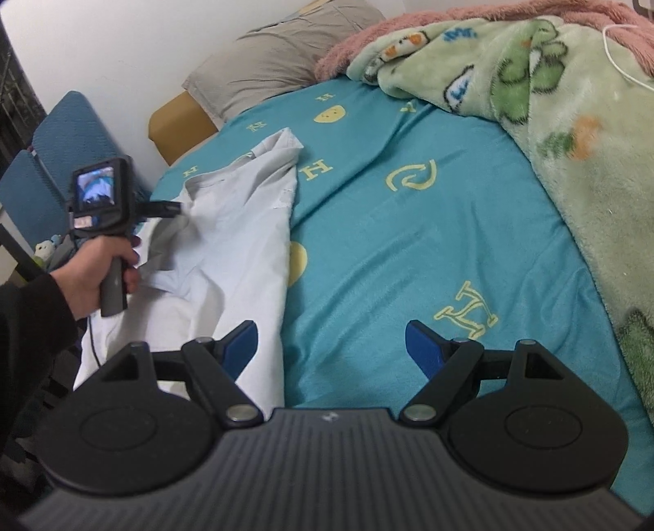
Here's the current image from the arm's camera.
The spot at (x=299, y=279) and the spot at (x=477, y=142): which is further from the camera?

That's the spot at (x=477, y=142).

Please compare the spot at (x=405, y=287) and the spot at (x=182, y=371) and say which is nearer to the camera.

I'd say the spot at (x=182, y=371).

Give the depth of the spot at (x=358, y=212) relative to the camera.

I'd estimate 31.8 cm.

Find the depth of the spot at (x=480, y=143).

33.8 cm, roughly.

Tell me the distance from the camera to the spot at (x=480, y=50).

36.0 cm, roughly.

Find the real distance, not the image one, between the spot at (x=477, y=142) and the spot at (x=480, y=50).

My estimate is 18.9 cm.

